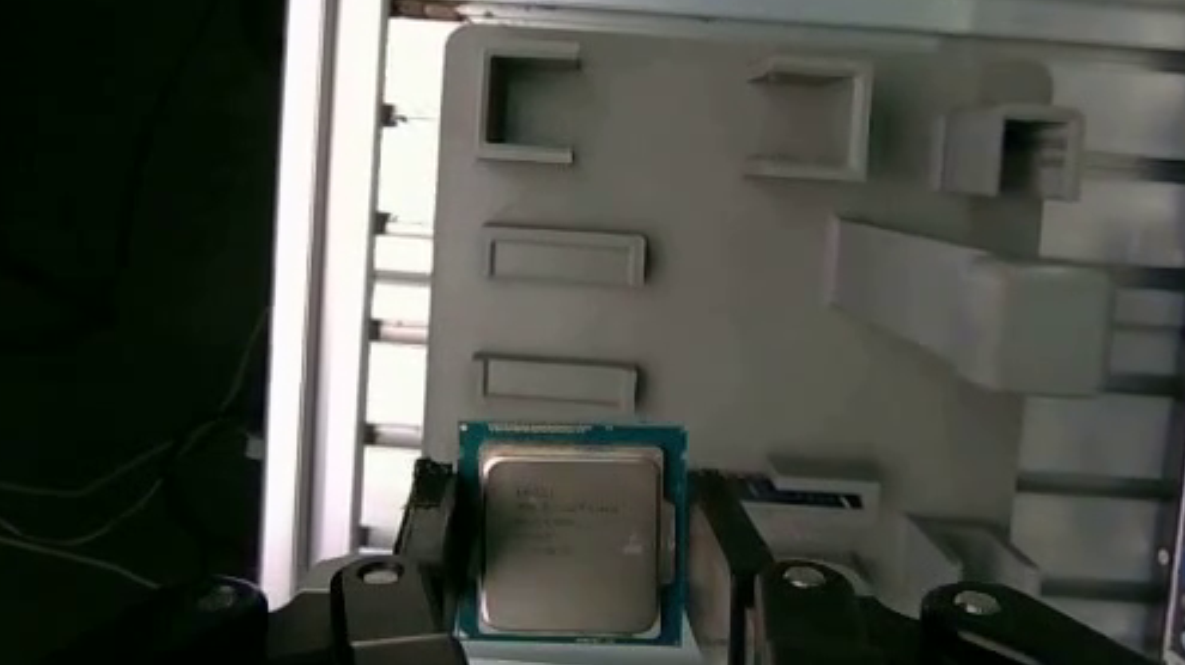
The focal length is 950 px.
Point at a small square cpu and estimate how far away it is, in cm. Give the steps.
Position in the image: (580, 503)
Edges: (572, 426), (572, 639)
Span in pixels = 639 − 426 = 213 px
Actual span ≈ 3.5 cm
Distance from the camera = focal length × actual span ÷ span in pixels = 950 × 3.5 ÷ 213 = 15.6 cm
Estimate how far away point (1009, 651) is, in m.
0.098
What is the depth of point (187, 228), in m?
1.194
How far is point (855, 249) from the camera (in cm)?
31.6
